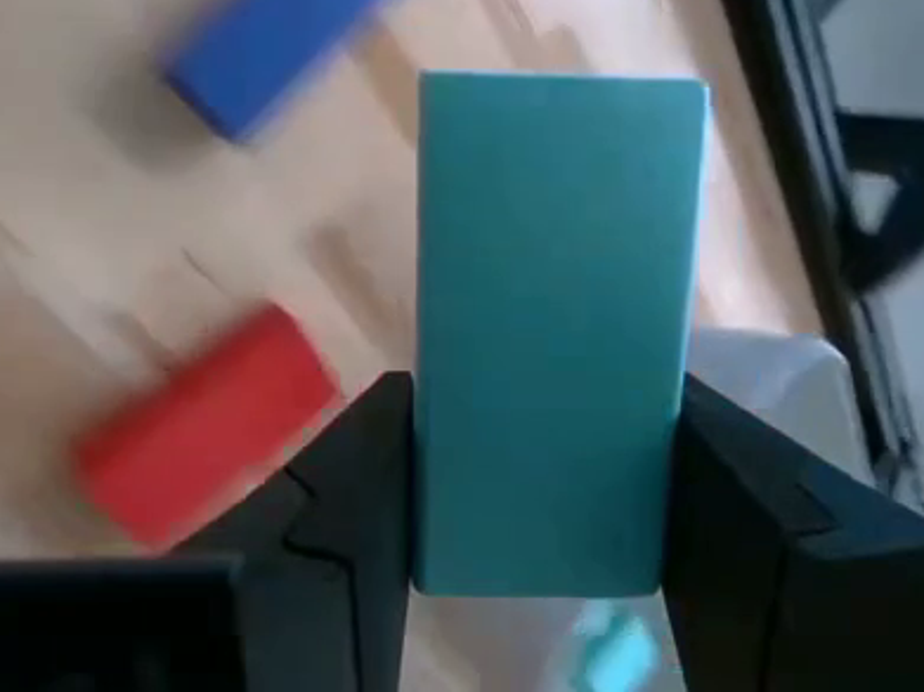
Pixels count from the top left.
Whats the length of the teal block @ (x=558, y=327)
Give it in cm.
Taking its longest dimension, the teal block @ (x=558, y=327) measures about 5.9 centimeters.
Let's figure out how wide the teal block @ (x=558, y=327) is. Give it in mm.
The real-world width of the teal block @ (x=558, y=327) is close to 29 millimeters.
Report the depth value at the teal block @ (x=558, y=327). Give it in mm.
Looking through the camera, the teal block @ (x=558, y=327) is about 83 millimeters away.
